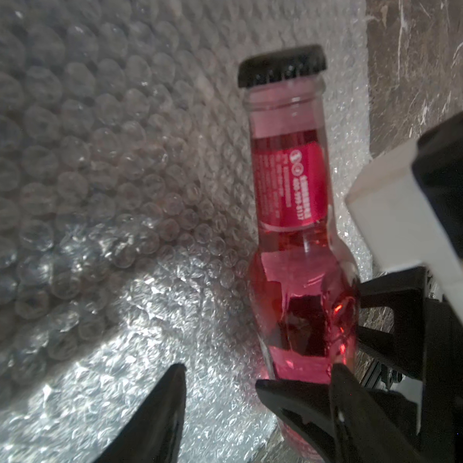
Q: Is the dark cap at pixel (310, 61) on the left or right of the gripper as seen in the photo?
A: Right
Q: Is the bottle on the left or right of the gripper as seen in the photo?
A: Right
Q: Is the bubble wrap sheet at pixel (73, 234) on the left or right of the gripper as seen in the photo?
A: Left
Q: In the eye-in-hand camera, how far vertically is the bottle from the gripper's approach line? Measure in cm.
A: 2.4cm up
Q: Teleop check — nudging the hand 0.77cm forward, would it still be short of the bubble wrap sheet? (Y/N)
A: Y
Q: tcp to the dark cap at pixel (310, 61) along the approach axis, how far
Measure in cm.
A: 2.8cm
